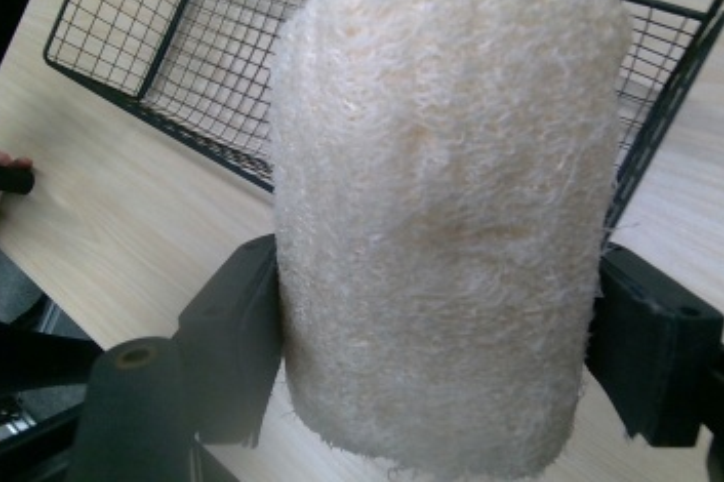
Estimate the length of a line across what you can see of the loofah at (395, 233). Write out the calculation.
Actual size: about 5.2 cm
Opposite edges: (277, 233), (601, 233)
Apparent size = 601 - 277 = 324 px
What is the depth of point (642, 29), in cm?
24.3
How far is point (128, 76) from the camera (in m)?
0.39
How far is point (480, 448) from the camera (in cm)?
7.5
